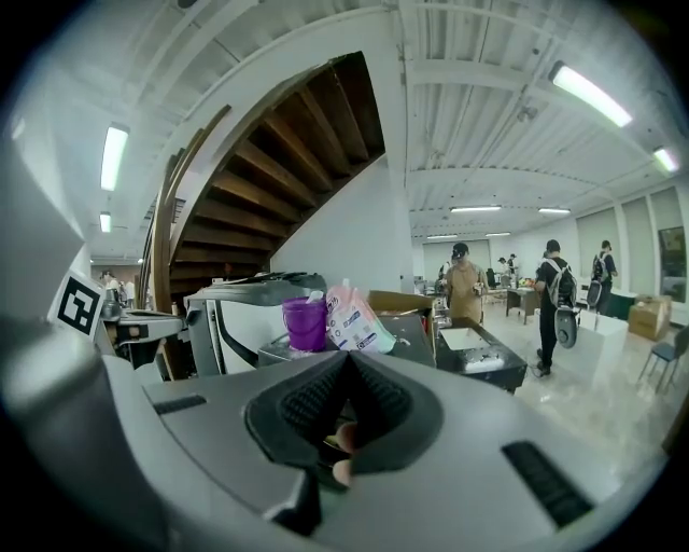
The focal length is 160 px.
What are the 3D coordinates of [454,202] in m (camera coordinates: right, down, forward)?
(2.264, -1.556, 2.985)

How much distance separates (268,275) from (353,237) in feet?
3.715

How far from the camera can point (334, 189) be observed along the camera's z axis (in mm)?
1760

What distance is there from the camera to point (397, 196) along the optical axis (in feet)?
6.065

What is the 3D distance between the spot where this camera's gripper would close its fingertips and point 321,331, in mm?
448

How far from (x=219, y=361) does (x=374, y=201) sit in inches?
76.44

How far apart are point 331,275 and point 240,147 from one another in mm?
1471

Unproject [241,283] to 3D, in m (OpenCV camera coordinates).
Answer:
(-0.622, 0.051, 0.828)

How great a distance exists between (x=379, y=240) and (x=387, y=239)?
3.32 inches

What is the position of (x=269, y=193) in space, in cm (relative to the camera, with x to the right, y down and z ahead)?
(-76.1, -76.1, 134.8)

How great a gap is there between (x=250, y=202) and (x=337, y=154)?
0.908m

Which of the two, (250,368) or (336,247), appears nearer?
(250,368)

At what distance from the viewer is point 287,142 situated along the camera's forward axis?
0.940 metres

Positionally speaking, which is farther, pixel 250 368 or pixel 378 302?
pixel 378 302

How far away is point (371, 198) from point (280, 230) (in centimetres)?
114.1

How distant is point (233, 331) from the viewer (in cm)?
66.9

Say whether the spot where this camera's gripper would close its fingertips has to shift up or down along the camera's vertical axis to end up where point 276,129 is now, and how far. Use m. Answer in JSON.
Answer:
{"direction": "up", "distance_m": 0.998}

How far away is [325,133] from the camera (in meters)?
1.041

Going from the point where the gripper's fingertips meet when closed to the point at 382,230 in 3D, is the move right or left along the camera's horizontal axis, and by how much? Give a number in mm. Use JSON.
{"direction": "right", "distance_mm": 369}

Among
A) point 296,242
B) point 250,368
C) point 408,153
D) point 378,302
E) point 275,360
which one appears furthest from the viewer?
point 296,242

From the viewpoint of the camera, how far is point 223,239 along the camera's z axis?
51.85 inches

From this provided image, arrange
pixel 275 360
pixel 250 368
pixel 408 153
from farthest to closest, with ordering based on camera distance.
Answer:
pixel 408 153
pixel 250 368
pixel 275 360

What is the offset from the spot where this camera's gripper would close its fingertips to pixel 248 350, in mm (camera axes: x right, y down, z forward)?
(-491, 322, 565)

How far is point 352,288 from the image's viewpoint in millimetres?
510

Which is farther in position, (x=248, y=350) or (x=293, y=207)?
(x=293, y=207)

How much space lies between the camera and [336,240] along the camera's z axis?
6.040ft

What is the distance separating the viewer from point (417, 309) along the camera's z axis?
1.144 meters
